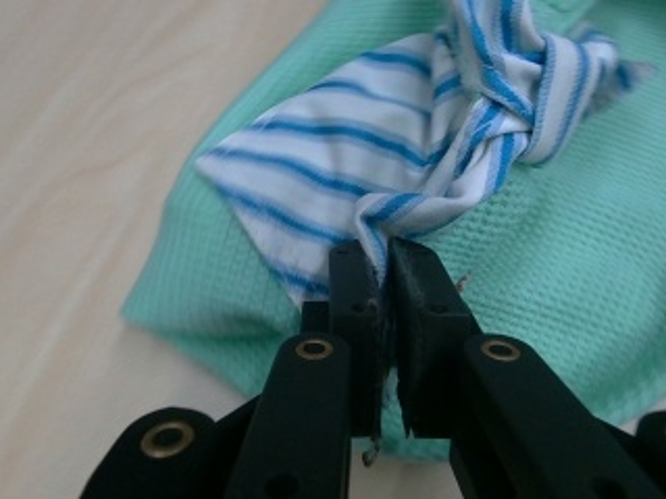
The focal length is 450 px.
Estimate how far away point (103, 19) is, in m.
0.18
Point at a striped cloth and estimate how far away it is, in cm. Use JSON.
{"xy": [440, 134], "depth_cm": 11.3}
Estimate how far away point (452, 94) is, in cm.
11.5
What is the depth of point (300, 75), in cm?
13.9
